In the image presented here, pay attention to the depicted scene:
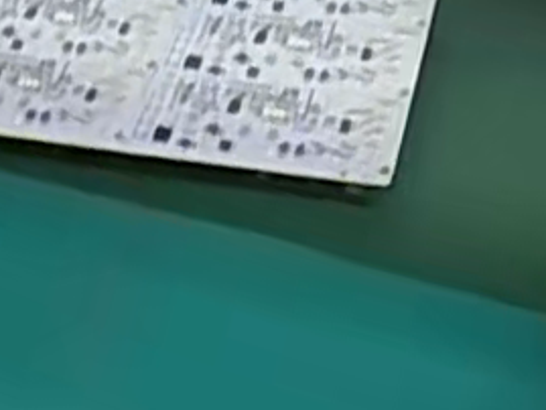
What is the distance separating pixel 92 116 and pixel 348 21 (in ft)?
0.374

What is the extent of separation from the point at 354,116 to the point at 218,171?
0.186 feet

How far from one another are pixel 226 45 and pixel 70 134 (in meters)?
0.076

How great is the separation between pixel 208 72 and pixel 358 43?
0.063m

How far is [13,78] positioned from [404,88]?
161 mm

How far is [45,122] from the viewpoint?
46.5 centimetres

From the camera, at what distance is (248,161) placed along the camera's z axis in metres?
0.447

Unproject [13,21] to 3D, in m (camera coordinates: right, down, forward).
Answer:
(-0.113, -0.080, 0.505)

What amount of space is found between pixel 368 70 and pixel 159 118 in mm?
86

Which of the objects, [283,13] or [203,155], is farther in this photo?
[283,13]

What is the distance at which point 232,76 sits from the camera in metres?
0.473

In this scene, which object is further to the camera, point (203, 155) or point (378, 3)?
point (378, 3)

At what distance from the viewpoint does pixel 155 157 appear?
454 mm

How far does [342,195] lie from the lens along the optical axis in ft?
1.474

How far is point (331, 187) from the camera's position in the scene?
447 millimetres

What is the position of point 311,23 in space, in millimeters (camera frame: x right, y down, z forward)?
(16, -76, 491)

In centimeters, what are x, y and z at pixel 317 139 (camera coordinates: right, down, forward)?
(1.7, -2.5, 44.8)

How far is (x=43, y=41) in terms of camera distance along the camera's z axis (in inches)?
19.49

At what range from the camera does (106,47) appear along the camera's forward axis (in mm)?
490

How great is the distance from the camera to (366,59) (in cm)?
47.5

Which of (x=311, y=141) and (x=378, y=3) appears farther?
(x=378, y=3)
